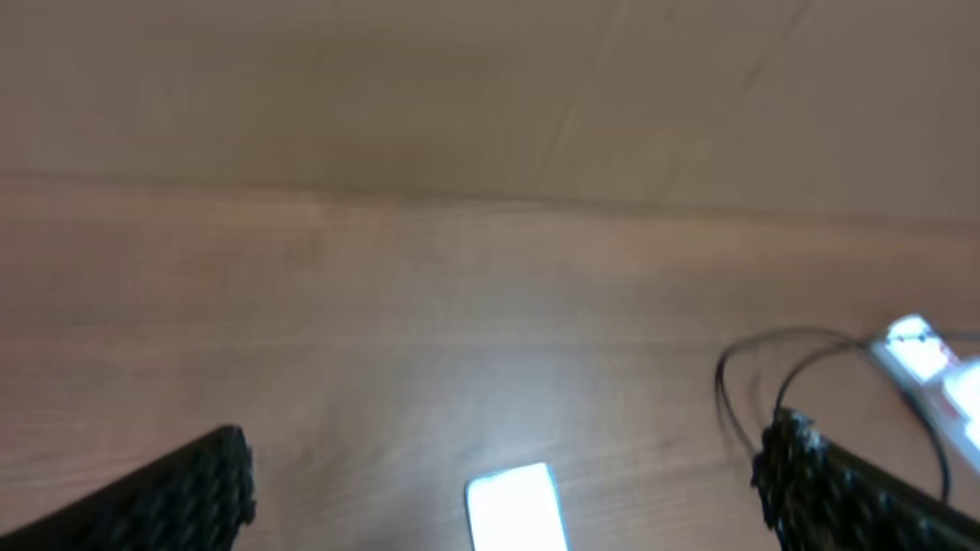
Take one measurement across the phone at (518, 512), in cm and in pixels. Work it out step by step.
Real size ≈ 7.7 cm
Endpoints: (468, 522), (559, 505)
Size in the image = √((559 − 468)² + (522 − 505)²) = 93 px
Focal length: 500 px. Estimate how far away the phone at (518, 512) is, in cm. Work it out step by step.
Depth = focal length × real size ÷ size in the image = 500 × 7.7 ÷ 93 = 41.4 cm
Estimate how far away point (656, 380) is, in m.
0.493
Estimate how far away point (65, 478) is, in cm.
38.2
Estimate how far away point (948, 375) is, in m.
0.496
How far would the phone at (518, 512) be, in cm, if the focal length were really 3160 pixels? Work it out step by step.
Depth = focal length × real size ÷ size in the image = 3160 × 7.7 ÷ 93 = 261.6 cm
